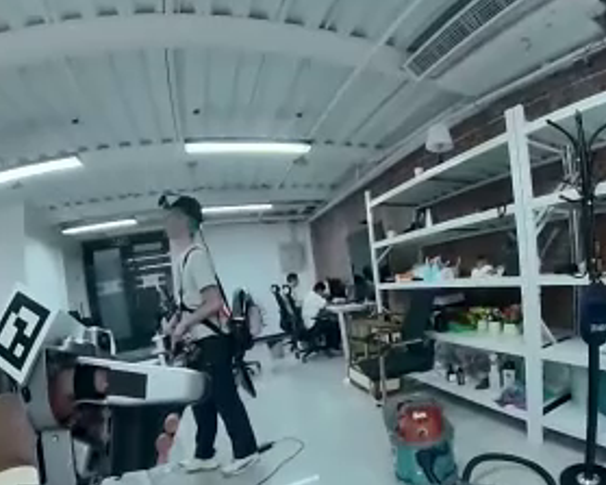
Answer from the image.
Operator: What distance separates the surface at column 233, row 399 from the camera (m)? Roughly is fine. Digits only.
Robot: 2.2
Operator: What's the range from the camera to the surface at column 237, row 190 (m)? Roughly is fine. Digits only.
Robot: 6.5
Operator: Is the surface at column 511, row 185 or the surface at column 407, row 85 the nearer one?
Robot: surface at column 511, row 185
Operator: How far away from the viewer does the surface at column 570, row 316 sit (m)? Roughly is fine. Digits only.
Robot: 1.7
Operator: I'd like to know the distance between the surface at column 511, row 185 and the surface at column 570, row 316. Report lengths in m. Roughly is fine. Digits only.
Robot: 1.2
